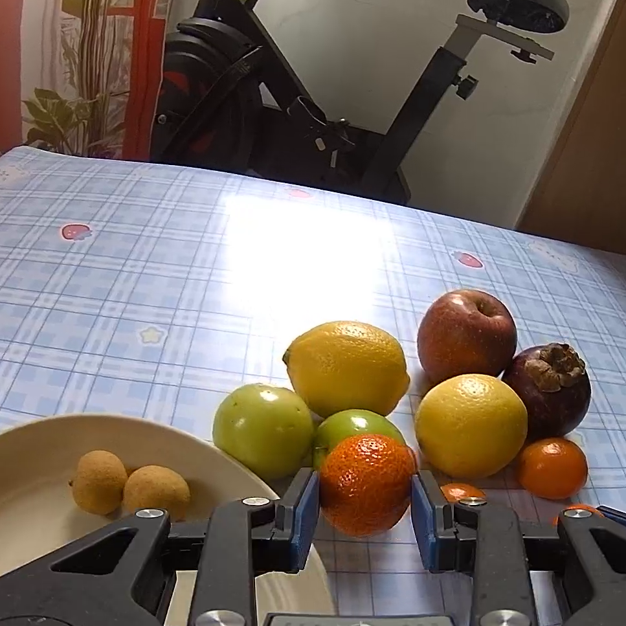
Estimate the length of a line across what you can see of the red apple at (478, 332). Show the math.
Actual size: about 6.2 cm
Opposite edges: (416, 341), (515, 327)
Apparent size = sqrt((515 - 416)^2 + (341 - 327)^2) = 100 px
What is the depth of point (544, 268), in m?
0.477
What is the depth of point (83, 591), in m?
0.061
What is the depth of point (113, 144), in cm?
89.3
